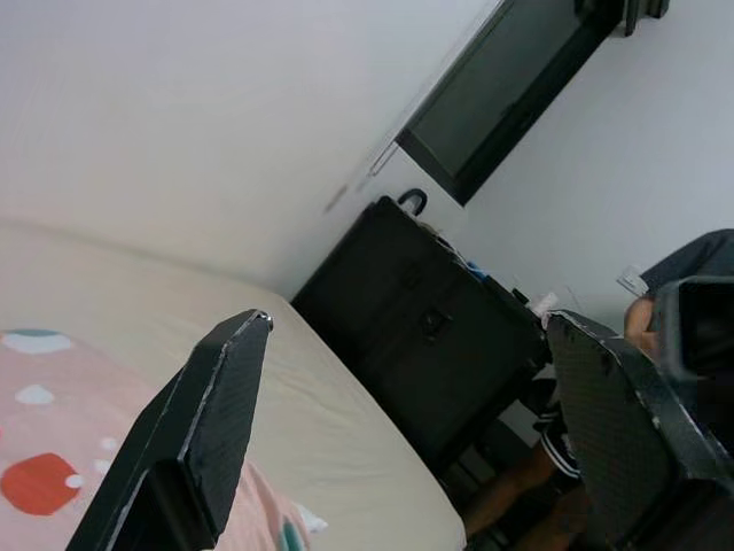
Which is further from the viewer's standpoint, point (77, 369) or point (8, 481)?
point (77, 369)

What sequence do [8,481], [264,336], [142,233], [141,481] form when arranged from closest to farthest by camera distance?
[141,481]
[264,336]
[8,481]
[142,233]

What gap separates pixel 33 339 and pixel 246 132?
0.596m

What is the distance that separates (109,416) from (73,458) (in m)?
0.060

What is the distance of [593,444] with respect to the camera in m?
0.088

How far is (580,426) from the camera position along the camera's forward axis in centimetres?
9.3

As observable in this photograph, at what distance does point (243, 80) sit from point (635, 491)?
89.7 cm

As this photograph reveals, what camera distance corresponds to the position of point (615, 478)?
3.13 inches

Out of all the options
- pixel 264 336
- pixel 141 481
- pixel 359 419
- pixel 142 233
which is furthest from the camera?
pixel 359 419

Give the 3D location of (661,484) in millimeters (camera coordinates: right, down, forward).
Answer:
(43, 31, 68)

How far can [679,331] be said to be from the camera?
188 millimetres

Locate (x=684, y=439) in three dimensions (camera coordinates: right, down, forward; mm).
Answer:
(46, 24, 68)

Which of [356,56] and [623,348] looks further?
[356,56]

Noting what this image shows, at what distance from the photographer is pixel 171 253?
970mm

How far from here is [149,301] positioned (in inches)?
33.02

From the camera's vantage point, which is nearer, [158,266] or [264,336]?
[264,336]

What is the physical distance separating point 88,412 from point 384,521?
23.86 inches

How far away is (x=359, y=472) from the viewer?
34.35 inches

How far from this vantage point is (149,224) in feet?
2.938

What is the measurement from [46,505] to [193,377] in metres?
0.297

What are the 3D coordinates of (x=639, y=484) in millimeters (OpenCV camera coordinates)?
(42, 33, 73)

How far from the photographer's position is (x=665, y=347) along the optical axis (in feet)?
0.618

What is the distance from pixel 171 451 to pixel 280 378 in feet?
2.967
